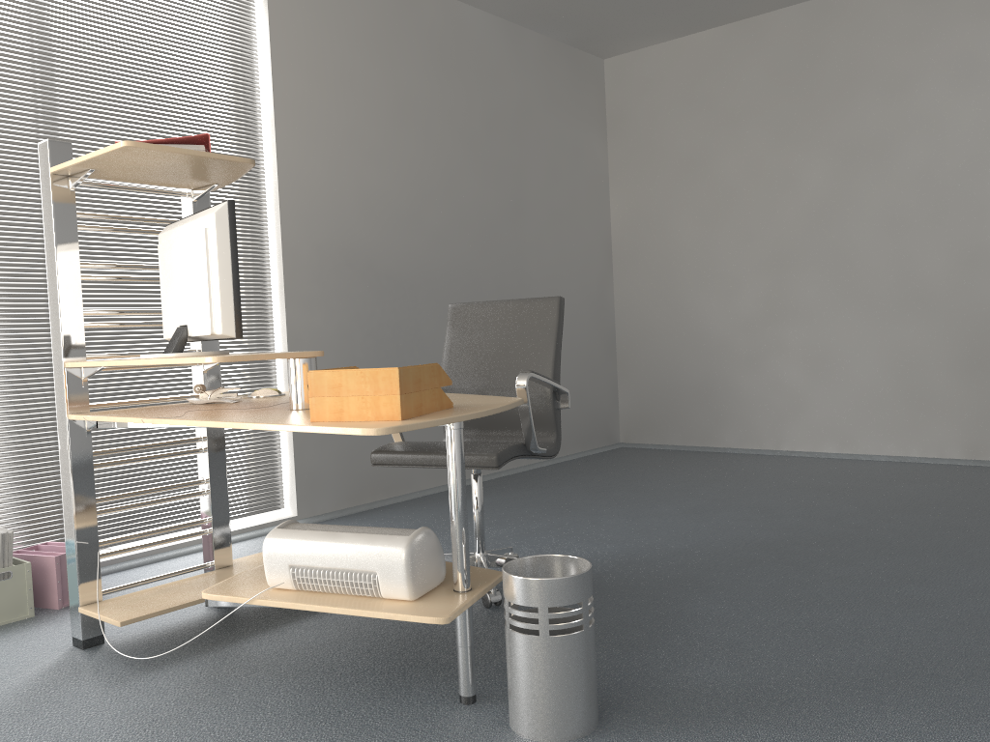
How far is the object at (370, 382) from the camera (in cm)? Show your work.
Edge pixels: (308, 385), (449, 377)
Physical size ≈ 33.7 cm
Apparent size = √((449 - 308)² + (385 - 377)²) = 141 px
Focal length ≈ 860 px
Depth = focal length × physical size / apparent size = 860 × 33.7 / 141 = 205.5 cm
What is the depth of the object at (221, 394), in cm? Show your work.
Edge pixels: (197, 395), (237, 393)
Physical size ≈ 13.5 cm
Apparent size = √((237 - 197)² + (395 - 393)²) = 40 px
Depth = focal length × physical size / apparent size = 860 × 13.5 / 40 = 290.2 cm
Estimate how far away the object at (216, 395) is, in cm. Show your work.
Edge pixels: (188, 398), (239, 398)
Physical size ≈ 16.4 cm
Apparent size = 239 - 188 = 51 px
Depth = focal length × physical size / apparent size = 860 × 16.4 / 51 = 276.5 cm
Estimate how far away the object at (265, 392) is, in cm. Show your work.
Edge pixels: (250, 396), (282, 392)
Physical size ≈ 11.6 cm
Apparent size = √((282 - 250)² + (396 - 392)²) = 32 px
Depth = focal length × physical size / apparent size = 860 × 11.6 / 32 = 311.8 cm
